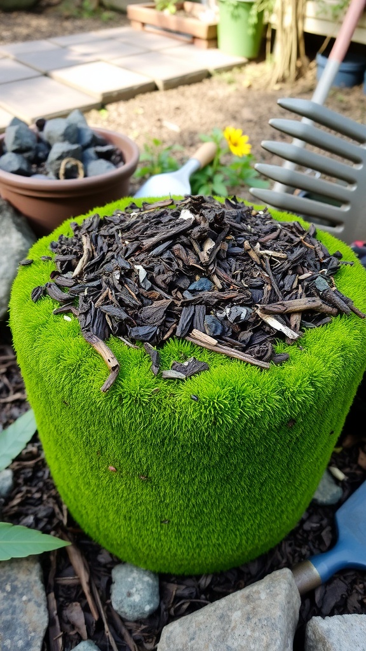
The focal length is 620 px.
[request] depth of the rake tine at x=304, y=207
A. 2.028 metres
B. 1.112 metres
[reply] B. 1.112 metres
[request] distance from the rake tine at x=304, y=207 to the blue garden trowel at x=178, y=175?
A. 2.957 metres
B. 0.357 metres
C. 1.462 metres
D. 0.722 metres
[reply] B. 0.357 metres
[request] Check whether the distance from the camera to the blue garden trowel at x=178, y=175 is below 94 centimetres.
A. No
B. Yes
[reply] A. No
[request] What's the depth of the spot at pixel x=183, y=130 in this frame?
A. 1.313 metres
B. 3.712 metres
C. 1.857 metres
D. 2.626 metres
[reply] C. 1.857 metres
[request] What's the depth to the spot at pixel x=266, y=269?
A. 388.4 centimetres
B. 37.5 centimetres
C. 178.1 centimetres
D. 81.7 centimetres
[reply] D. 81.7 centimetres
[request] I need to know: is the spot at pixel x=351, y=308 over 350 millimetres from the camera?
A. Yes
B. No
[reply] A. Yes
